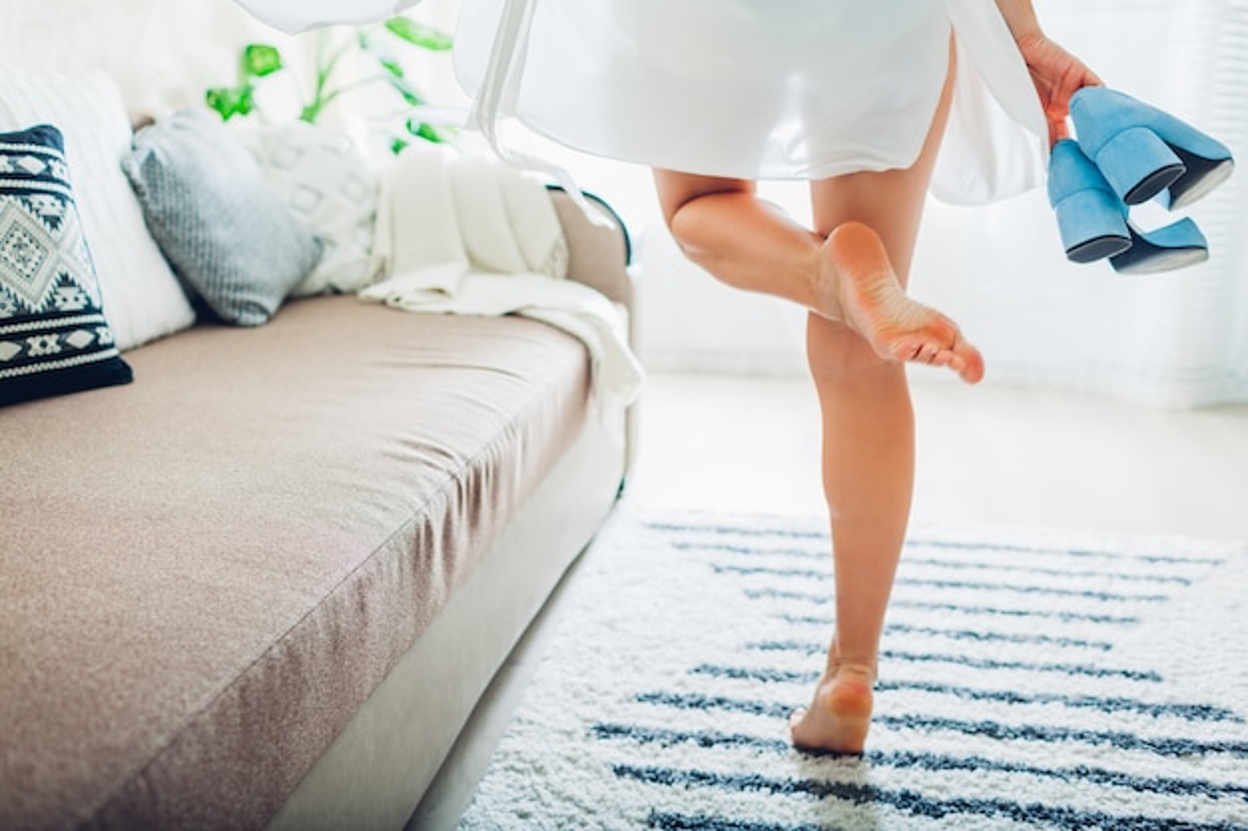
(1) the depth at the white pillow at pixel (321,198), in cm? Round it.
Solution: Roughly 232 centimeters.
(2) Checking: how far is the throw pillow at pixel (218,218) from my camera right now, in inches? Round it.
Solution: About 80 inches.
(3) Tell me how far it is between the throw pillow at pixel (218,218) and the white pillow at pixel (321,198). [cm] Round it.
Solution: Roughly 31 centimeters in a straight line.
